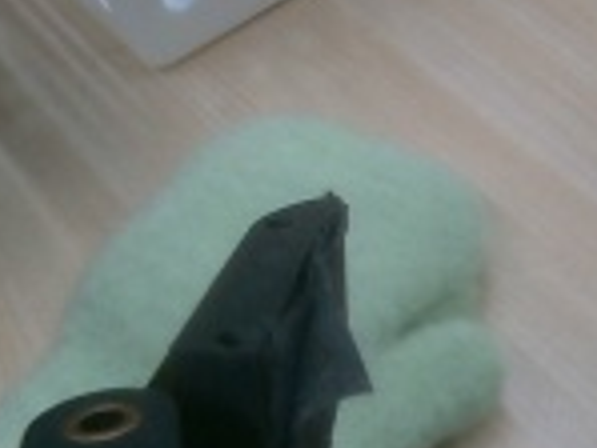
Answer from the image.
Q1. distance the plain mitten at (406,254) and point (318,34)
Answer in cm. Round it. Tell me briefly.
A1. Close to 9 cm.

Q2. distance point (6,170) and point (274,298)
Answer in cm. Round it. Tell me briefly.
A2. Close to 17 cm.

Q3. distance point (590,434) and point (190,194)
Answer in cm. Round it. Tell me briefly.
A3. Close to 10 cm.

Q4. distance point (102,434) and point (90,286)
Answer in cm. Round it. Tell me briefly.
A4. Close to 12 cm.

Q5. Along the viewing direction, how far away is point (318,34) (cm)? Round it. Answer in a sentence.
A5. It's roughly 24 cm from the lens.

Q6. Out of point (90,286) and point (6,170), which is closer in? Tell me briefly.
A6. Point (90,286), I think.

